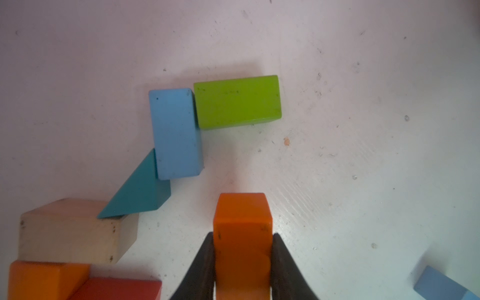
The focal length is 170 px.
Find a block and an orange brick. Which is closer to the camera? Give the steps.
Block: pixel (234, 102), depth ~ 11.7 cm
Orange brick: pixel (242, 219), depth ~ 7.7 cm
Comparison: 7.7 < 11.7
Closer: orange brick
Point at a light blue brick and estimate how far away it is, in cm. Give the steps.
Location: (177, 140)
Edge pixels: (153, 135), (199, 130)
Apparent span = sqrt((199 - 153)**2 + (135 - 130)**2) = 46 px
Real span ~ 3.0 cm
Distance from the camera = focal length * real span / apparent span = 170 * 3.0 / 46 = 11.1 cm
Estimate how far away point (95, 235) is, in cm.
11.1
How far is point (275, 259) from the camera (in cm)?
7.6
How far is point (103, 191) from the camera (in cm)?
13.6
